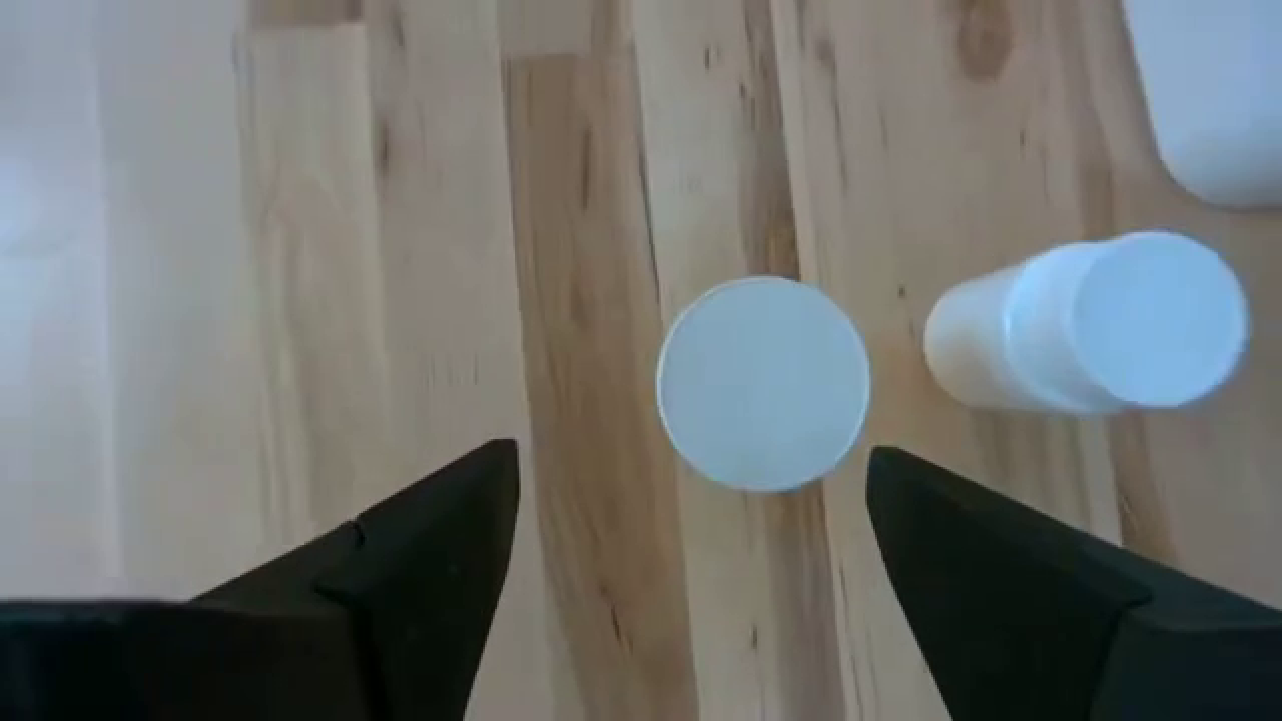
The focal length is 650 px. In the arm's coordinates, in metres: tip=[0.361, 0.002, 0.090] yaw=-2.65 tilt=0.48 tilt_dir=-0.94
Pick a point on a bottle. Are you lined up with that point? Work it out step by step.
Bottle: at (762, 381)
Going straight down, the gripper lands at: (704, 473)
Gap right in the picture ≈ 0.011 m
Gap up in the picture ≈ 0.019 m
Picture right, in the arm's axes = (cos(yaw), sin(yaw)) = (cos(-2.65), sin(-2.65)) = (-0.882, -0.472)
Picture up, in the arm's axes = (-sin(yaw), cos(yaw)) = (0.472, -0.882)
Move = gap right * picture right + gap up * picture up = 0.011 * (-0.882, -0.472) + 0.019 * (0.472, -0.882) = (-0.001, -0.022) m
Target = tip + move = (0.361, 0.002) + (-0.001, -0.022) = (0.360, -0.020) m
Length of the move = sqrt((-0.001)^2 + (-0.022)^2) = 0.022 m
Lined up (within 0.02 m)? 0.022 >= 0.02, so no
